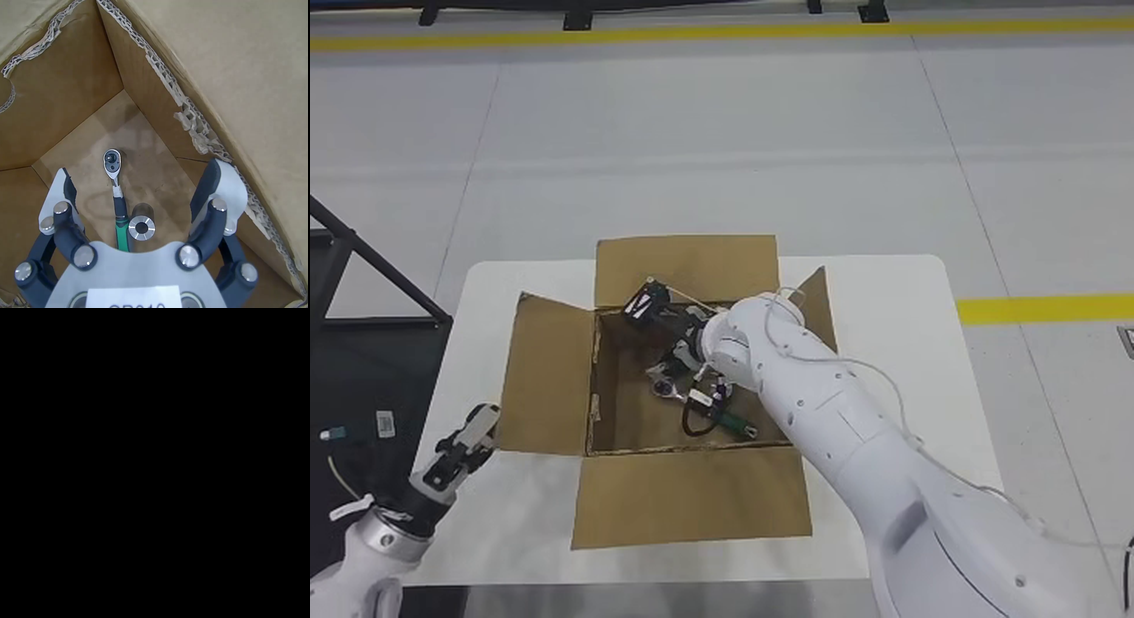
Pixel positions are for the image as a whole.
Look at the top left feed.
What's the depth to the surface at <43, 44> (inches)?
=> The surface at <43, 44> sits 3.2 inches from the camera.
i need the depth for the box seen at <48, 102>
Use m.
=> The range from the camera to the box seen at <48, 102> is 0.134 meters.
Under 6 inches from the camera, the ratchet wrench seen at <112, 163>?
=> nope
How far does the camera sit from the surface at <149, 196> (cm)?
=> The surface at <149, 196> is at a depth of 24.4 centimeters.
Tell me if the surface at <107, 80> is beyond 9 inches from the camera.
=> nope
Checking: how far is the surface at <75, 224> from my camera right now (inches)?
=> The distance from the camera to the surface at <75, 224> is 3.0 inches.
